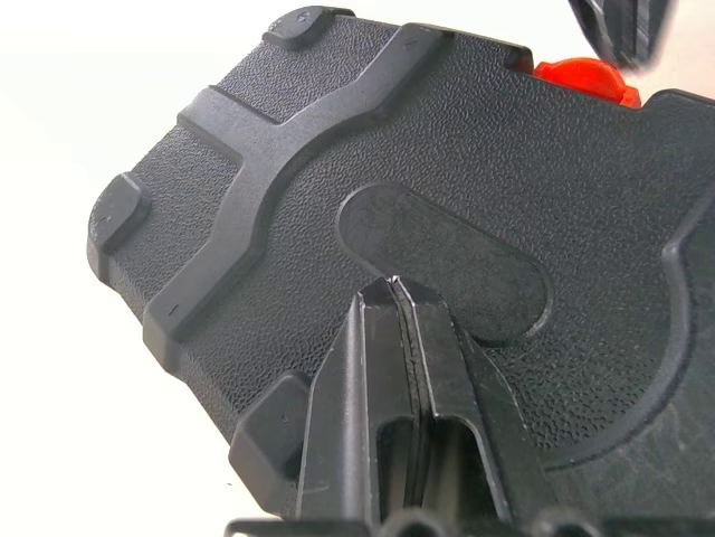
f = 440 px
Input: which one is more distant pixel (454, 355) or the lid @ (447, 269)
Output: lid @ (447, 269)
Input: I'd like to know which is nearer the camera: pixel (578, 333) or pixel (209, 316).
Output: pixel (578, 333)
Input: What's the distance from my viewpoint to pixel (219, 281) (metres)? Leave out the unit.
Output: 0.135
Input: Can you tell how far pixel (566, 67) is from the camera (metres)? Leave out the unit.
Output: 0.124
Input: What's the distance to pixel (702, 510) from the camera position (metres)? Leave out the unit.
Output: 0.077
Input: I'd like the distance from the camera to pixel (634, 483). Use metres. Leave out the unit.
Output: 0.080
